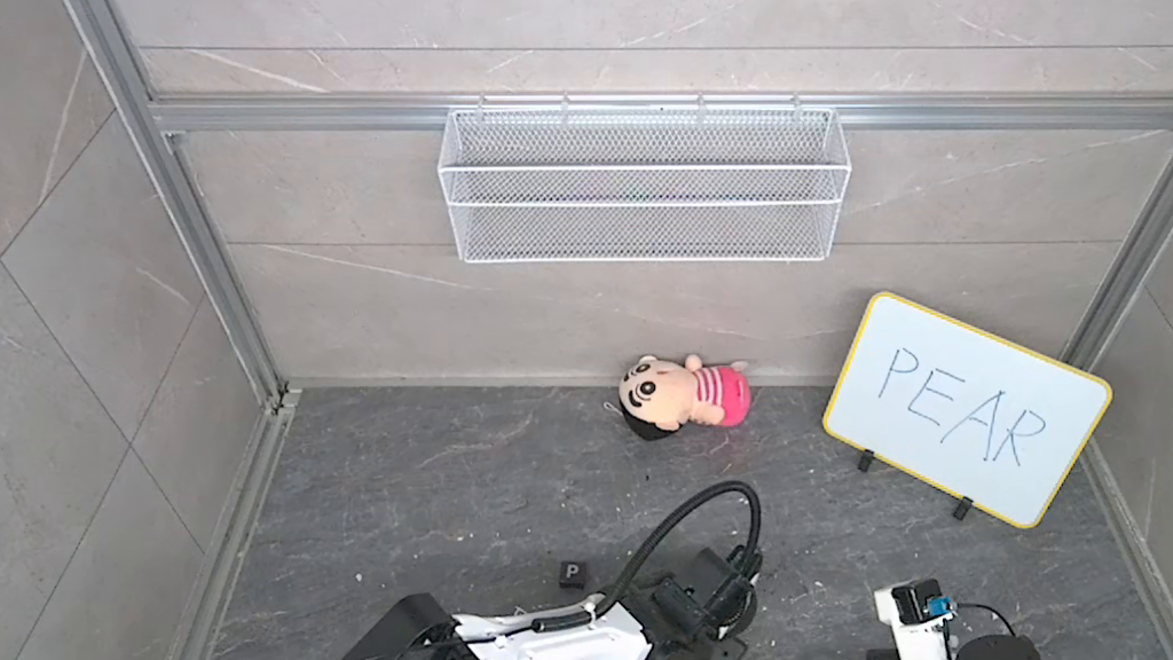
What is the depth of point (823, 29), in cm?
87.8
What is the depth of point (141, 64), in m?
0.902
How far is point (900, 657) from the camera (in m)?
0.684
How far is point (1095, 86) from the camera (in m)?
0.931
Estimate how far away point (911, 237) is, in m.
1.086
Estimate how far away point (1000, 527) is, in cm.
107.3
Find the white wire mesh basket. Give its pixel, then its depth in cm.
(753, 196), 95.5 cm
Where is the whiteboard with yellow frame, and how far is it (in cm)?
(1000, 424), 102.5 cm
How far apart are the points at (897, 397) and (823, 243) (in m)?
0.235
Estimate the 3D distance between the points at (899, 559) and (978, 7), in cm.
62.4
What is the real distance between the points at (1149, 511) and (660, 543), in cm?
78.5
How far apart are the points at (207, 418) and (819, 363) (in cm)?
85.4
